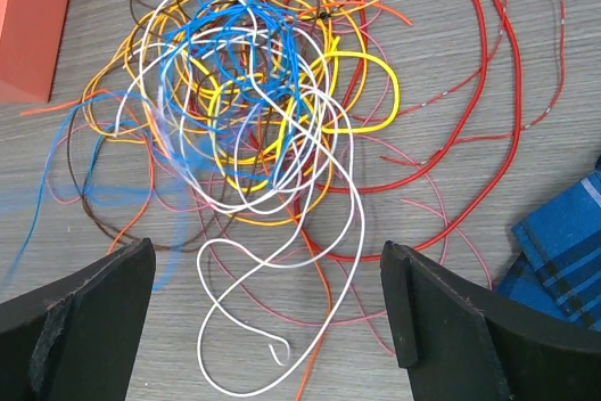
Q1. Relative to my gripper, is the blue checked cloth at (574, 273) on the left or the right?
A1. right

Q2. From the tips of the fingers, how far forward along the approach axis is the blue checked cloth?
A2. ~37 mm

